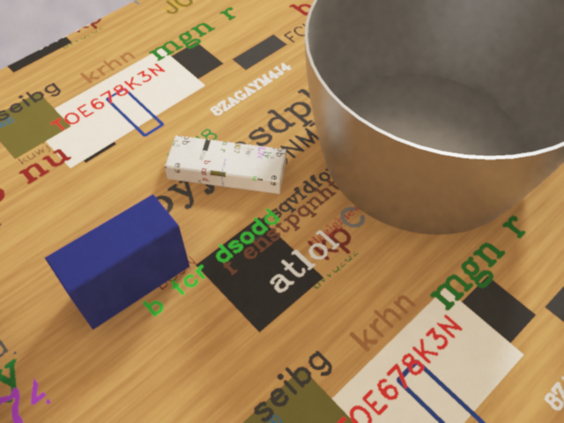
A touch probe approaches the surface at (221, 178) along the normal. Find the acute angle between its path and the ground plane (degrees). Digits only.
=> 2
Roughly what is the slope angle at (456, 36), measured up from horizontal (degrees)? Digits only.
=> 78
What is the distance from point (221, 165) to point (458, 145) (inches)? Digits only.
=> 5.2
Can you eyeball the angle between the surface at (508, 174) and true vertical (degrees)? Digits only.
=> 5
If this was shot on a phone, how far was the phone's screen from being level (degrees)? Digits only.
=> 33
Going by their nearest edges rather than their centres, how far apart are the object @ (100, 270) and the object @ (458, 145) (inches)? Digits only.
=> 3.1
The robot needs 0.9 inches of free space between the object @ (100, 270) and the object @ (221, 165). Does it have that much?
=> Yes
